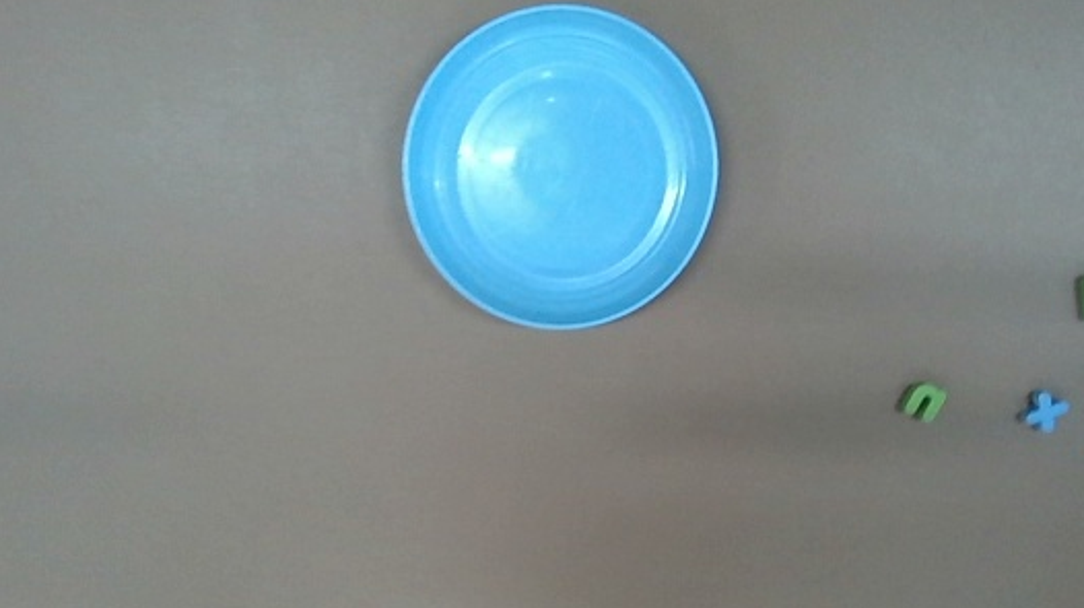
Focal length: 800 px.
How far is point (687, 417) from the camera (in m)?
0.570
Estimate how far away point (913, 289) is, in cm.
54.7
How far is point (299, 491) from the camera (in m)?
0.585
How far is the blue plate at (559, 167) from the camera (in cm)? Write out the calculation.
True size ≈ 19.8 cm
Opposite edges: (560, 5), (560, 326)
Apparent size = 326 - 5 = 321 px
Distance = focal length * true size / apparent size = 800 * 19.8 / 321 = 49.3 cm
